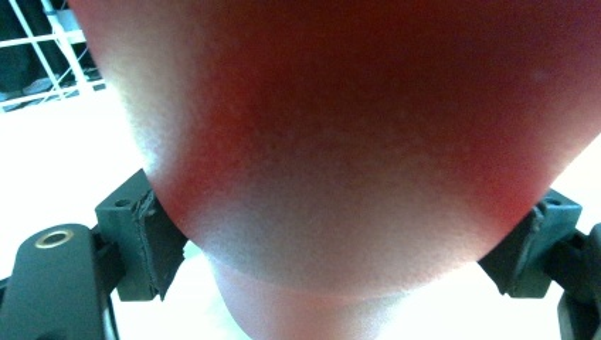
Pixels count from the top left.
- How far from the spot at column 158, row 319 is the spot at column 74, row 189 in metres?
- 0.140 meters
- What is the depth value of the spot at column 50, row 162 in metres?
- 0.248 meters
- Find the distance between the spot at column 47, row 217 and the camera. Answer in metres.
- 0.204 meters
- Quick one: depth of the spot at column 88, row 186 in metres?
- 0.229 meters
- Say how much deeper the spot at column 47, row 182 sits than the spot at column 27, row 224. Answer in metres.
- 0.032 meters
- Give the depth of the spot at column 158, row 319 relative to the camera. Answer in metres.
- 0.146 meters
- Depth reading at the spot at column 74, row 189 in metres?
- 0.226 meters
